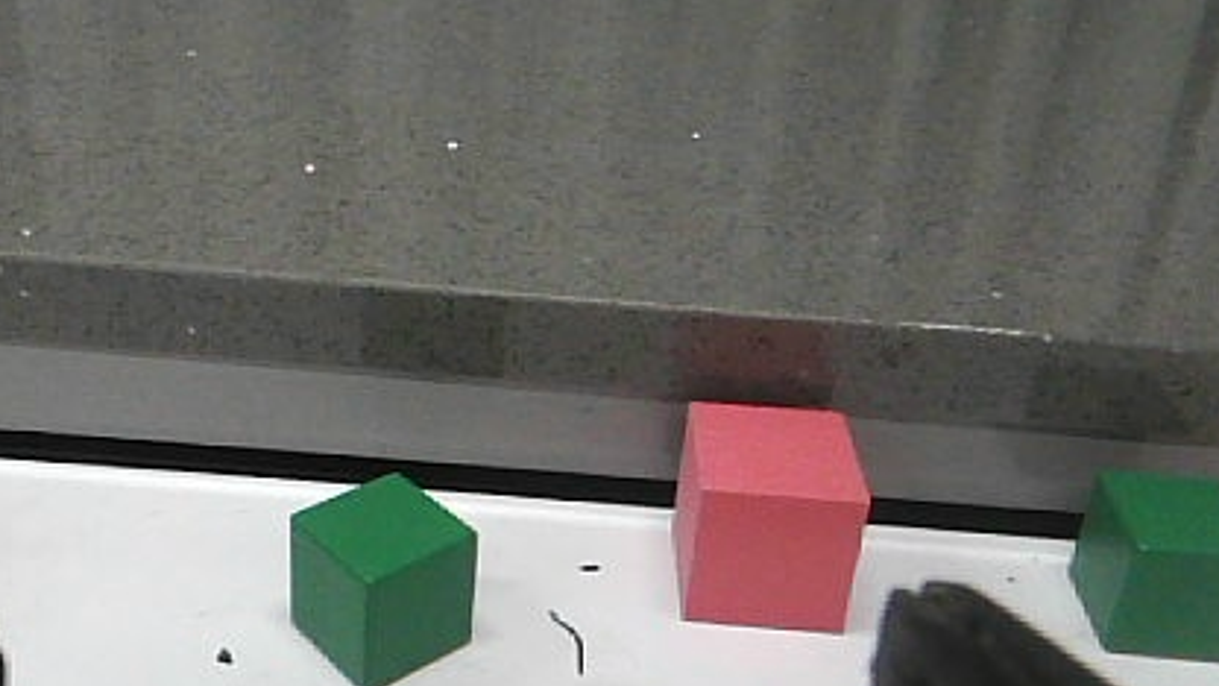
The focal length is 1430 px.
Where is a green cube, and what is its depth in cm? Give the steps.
Location: (1176, 561)
Edges: (1163, 655), (1182, 477)
Apparent size = sqrt((1182 - 1163)^2 + (655 - 477)^2) = 179 px
Actual size: about 6.6 cm
Depth = focal length * actual size / apparent size = 1430 * 6.6 / 179 = 52.7 cm
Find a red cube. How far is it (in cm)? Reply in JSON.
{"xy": [772, 517], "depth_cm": 51.1}
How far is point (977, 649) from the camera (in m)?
0.095
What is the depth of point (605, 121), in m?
0.730
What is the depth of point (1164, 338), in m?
0.551
